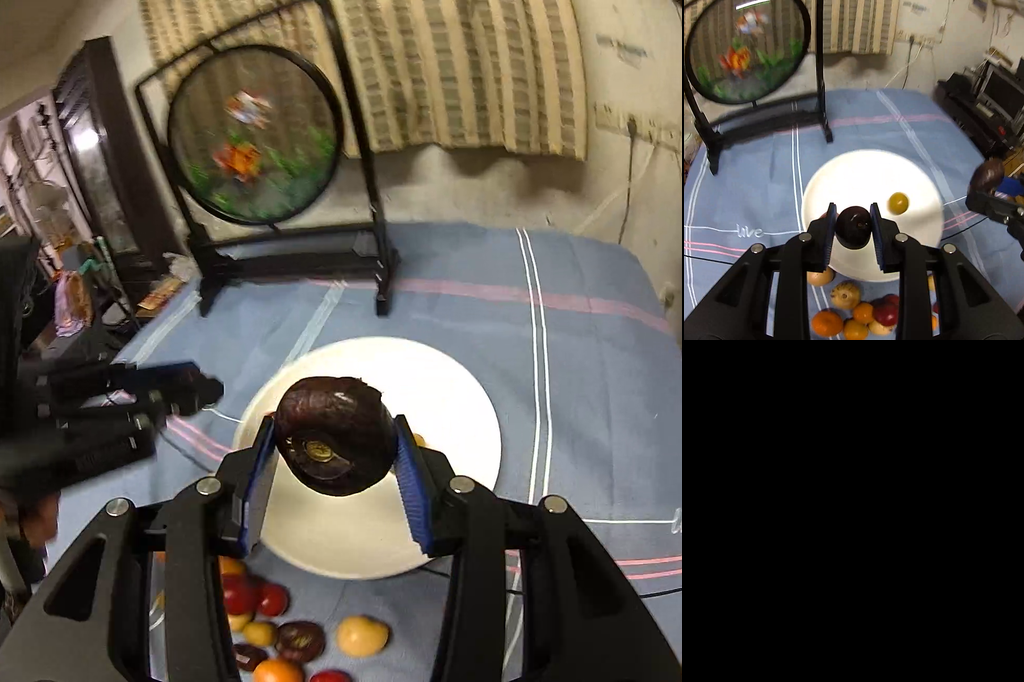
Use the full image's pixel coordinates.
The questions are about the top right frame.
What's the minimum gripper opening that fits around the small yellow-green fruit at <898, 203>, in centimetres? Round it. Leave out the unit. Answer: 4
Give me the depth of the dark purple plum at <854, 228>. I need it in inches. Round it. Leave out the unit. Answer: 4
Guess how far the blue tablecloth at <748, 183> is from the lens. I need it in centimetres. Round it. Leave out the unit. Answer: 30
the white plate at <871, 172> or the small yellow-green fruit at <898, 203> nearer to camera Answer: small yellow-green fruit
